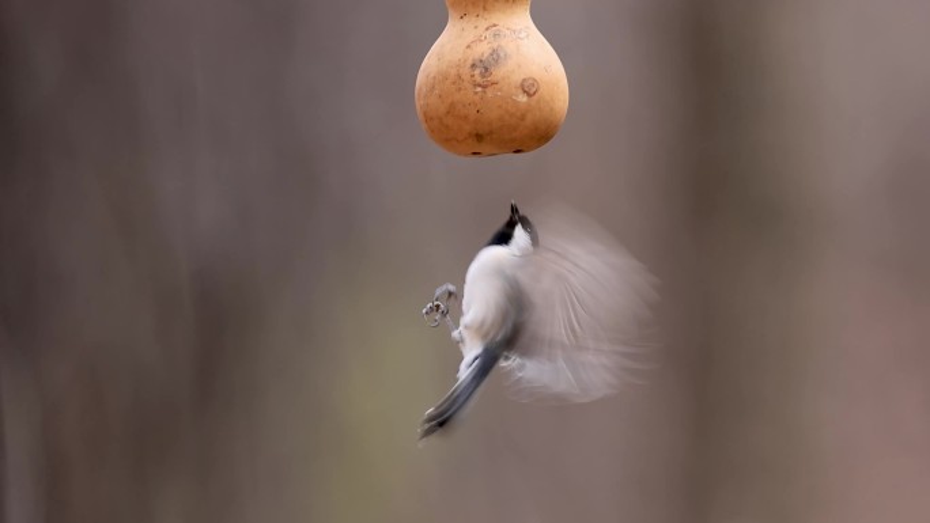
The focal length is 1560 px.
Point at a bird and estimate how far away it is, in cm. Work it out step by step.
Position in the image: (544, 313)
Endpoints: (419, 429), (634, 258)
Span in pixels = √((634 − 419)² + (429 − 258)²) = 275 px
Actual span ≈ 12.5 cm
Distance = focal length × actual span ÷ span in pixels = 1560 × 12.5 ÷ 275 = 70.9 cm
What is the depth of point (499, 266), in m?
0.712
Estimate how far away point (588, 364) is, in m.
0.694
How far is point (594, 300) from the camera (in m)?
0.685
